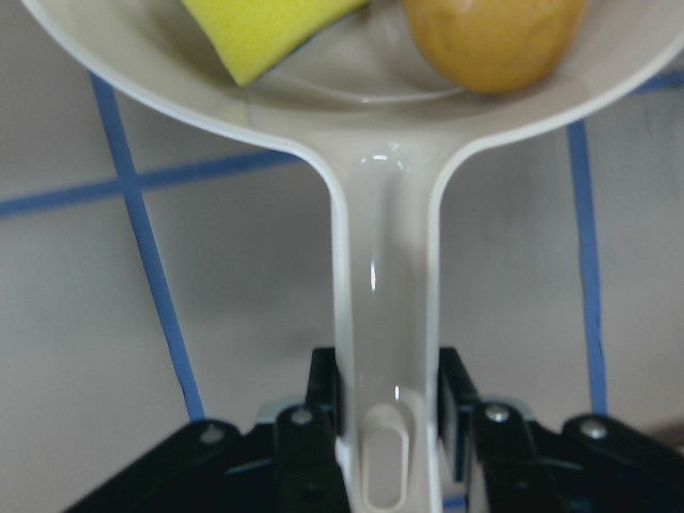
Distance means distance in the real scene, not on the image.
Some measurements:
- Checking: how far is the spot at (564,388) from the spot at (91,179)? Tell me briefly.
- 28.1 cm
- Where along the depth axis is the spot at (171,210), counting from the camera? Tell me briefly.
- Approximately 25.8 cm.
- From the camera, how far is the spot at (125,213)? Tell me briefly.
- 25.8 cm from the camera.
